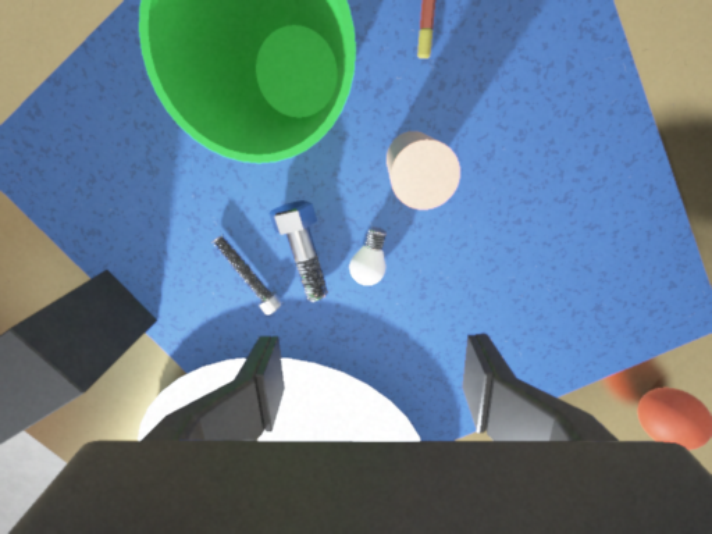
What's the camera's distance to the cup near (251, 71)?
0.202 m
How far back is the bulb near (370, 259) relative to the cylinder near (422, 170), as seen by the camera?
0.066 m
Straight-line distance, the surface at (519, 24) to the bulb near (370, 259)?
0.152 m
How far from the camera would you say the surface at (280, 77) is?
0.209 m
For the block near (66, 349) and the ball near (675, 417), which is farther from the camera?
The ball
